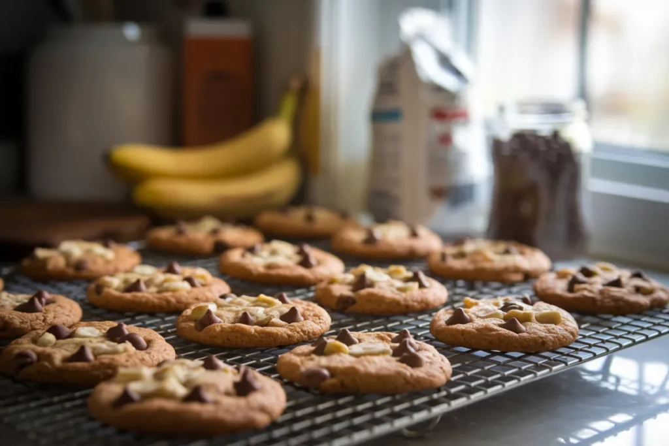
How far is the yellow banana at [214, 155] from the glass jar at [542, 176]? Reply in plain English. Between the yellow banana at [214, 155] and the glass jar at [542, 176], the distance is 1.2 feet.
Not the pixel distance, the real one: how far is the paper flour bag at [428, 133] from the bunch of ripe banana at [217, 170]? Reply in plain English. Measured in 3D, the distance from the paper flour bag at [428, 133] to the bunch of ripe banana at [217, 170] is 0.7 feet.
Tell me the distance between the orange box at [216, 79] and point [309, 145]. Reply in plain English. The estimated distance from point [309, 145] to the orange box at [216, 79] is 0.4 feet.
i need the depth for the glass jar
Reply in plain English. The picture puts the glass jar at a depth of 4.1 feet.
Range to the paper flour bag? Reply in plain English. Measured from the camera, the paper flour bag is 4.4 feet away.
